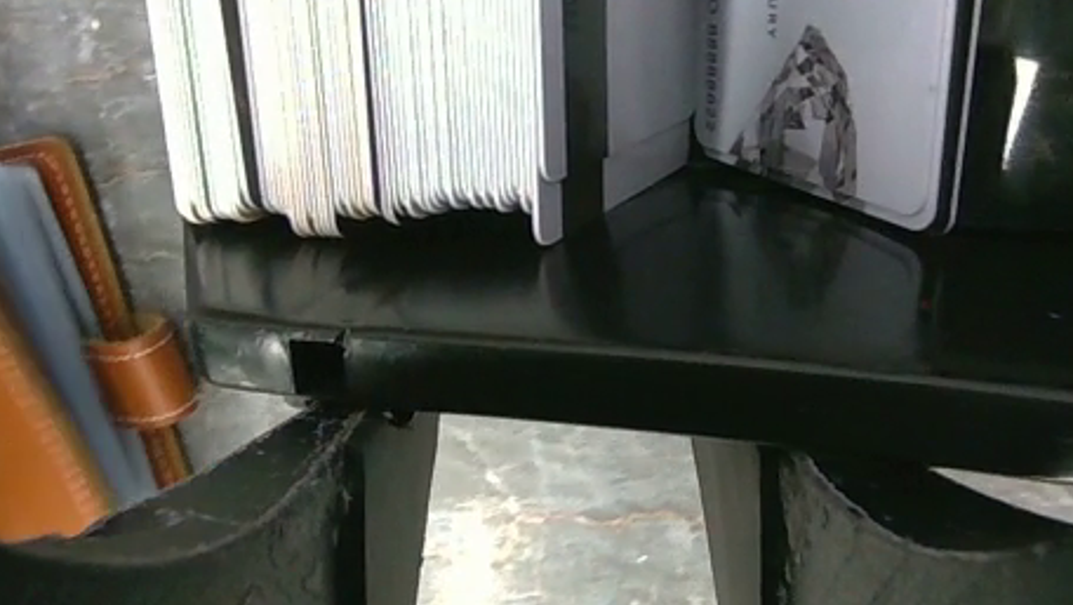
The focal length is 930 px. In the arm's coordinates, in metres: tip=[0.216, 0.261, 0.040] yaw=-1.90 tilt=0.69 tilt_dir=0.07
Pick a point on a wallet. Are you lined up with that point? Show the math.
Wallet: pixel (43, 396)
Where the gripper would land if lowered straight down: (610, 289)
Error right in the image ≈ -0.112 m
Error up in the image ≈ -0.025 m
Image right, in the arm's axes = (cos(yaw), sin(yaw)) = (cos(-1.90), sin(-1.90)) = (-0.323, -0.946)
Image up, in the arm's axes = (-sin(yaw), cos(yaw)) = (0.946, -0.323)
Move = error right × image right + error up × image up = -0.112 × (-0.323, -0.946) + (-0.025) × (0.946, -0.323) = (0.013, 0.114) m
New position = tip + move = (0.216, 0.261) + (0.013, 0.114) = (0.229, 0.375) m
Distance to move = √(0.013² + 0.114²) = 0.115 m
Lined up (within 0.02 m)? 0.115 ≥ 0.02, so no
